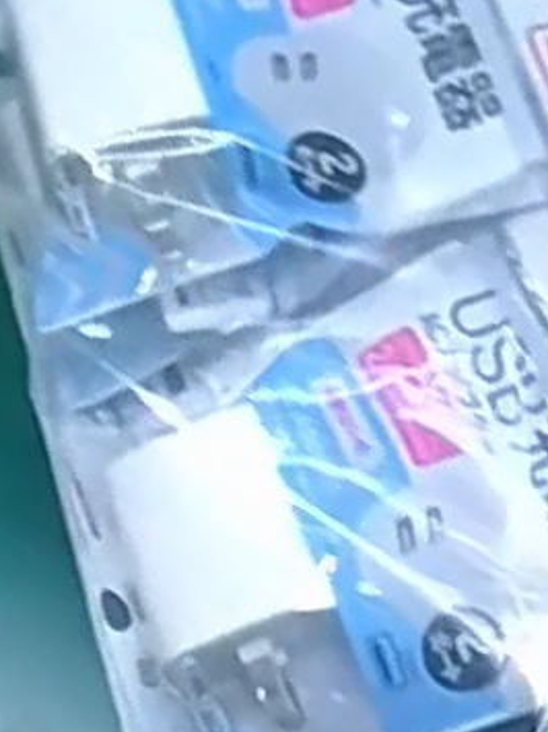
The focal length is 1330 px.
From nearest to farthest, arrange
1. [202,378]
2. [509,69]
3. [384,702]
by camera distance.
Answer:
[384,702] < [509,69] < [202,378]

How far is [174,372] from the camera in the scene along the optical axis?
312mm

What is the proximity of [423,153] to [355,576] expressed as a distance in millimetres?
86

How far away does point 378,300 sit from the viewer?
289 millimetres

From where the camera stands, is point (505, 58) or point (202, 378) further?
point (202, 378)

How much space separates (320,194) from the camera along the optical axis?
0.275 metres

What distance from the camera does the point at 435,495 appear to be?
0.263 meters

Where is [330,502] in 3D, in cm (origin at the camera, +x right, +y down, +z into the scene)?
(1.1, 2.7, 26.2)

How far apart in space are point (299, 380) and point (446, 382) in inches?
1.21

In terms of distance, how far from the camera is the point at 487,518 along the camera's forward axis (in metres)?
0.262

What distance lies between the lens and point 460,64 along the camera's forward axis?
283 millimetres

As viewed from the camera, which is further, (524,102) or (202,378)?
(202,378)

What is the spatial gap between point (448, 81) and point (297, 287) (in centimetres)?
5.2

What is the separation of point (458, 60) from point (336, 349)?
2.48 inches

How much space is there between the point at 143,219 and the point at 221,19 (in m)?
0.047

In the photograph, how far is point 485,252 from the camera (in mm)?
287

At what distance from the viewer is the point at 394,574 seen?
0.256 meters

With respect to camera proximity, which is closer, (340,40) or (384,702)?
(384,702)

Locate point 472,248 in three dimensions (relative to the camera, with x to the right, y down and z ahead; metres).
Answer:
(0.042, -0.024, 0.288)

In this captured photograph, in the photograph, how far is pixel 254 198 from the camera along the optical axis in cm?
27.8

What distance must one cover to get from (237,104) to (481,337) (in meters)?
0.068

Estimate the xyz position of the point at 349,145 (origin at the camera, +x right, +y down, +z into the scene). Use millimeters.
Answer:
(15, -44, 279)

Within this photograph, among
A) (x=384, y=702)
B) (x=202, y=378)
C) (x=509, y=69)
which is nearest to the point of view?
(x=384, y=702)
